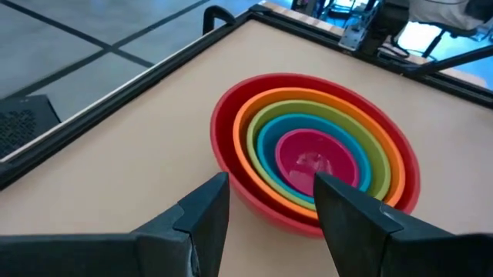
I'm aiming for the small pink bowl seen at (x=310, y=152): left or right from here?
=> Right.
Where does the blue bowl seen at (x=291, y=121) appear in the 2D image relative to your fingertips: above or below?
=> Above.
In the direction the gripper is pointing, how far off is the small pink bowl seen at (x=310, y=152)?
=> About 25.5 centimeters.
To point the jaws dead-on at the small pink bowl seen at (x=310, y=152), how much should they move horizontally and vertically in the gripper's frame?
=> Right by 8.3 centimeters / down by 9.2 centimeters.
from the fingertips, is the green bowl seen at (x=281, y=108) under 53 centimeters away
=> Yes.
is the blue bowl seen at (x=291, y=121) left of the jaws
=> No.
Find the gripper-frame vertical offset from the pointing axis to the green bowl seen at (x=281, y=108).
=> Down by 2.8 centimeters.
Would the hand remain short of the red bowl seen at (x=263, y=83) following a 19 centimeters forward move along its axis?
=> Yes.
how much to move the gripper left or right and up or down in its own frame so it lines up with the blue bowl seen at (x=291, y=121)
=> Right by 5.3 centimeters / down by 4.7 centimeters.
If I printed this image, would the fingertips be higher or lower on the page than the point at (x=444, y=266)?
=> Higher.
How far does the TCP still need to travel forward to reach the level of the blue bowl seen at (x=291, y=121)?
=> About 26.7 centimeters.
